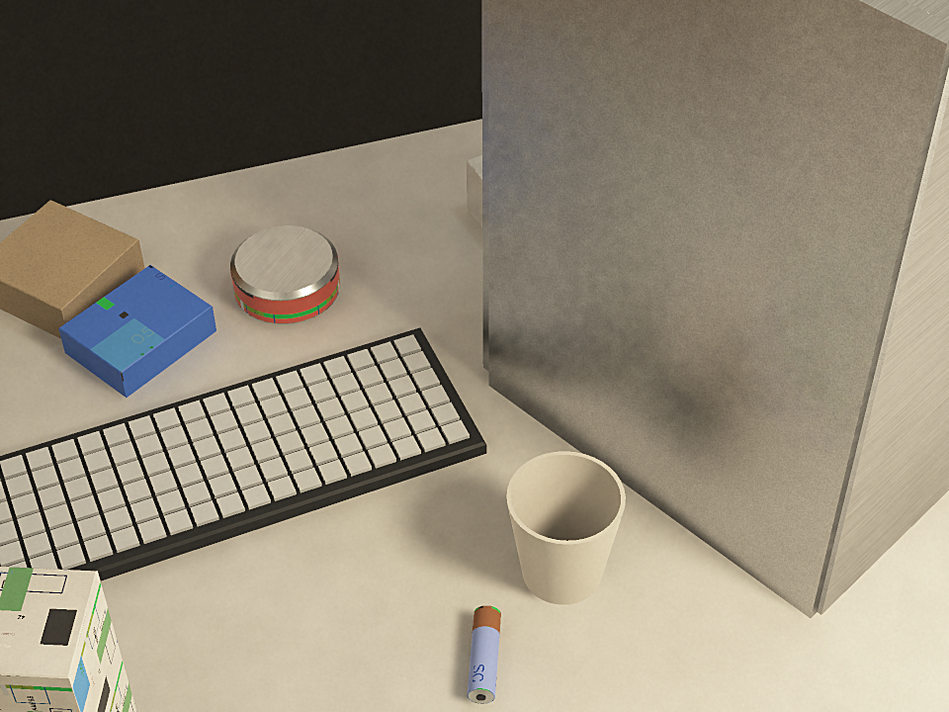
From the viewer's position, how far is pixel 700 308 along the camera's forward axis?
1054mm

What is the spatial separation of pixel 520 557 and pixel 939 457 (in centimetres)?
29.4

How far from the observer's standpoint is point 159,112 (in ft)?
6.010

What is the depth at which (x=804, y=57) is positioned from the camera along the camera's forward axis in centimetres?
87.8

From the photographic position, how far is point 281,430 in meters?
1.245

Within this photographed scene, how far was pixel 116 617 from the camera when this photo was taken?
1.153 meters

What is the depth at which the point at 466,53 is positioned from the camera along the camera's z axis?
6.257ft

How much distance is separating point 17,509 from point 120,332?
169 mm

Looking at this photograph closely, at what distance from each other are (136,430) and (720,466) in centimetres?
42.6

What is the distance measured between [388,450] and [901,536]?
0.368 metres

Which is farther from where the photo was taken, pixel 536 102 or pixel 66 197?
pixel 66 197

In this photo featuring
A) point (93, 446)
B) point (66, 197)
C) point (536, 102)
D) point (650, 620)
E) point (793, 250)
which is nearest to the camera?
point (793, 250)

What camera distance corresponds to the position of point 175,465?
1.223 meters

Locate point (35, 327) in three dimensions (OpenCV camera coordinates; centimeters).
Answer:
(-34.6, -2.2, 134.2)

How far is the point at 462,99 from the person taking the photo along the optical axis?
76.83 inches

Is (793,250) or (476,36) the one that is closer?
(793,250)

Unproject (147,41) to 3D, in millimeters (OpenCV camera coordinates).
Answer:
(-338, -326, 1764)

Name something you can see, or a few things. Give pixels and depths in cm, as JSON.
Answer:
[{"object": "battery", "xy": [483, 655], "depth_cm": 110.9}, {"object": "box", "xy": [62, 266], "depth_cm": 133.6}]
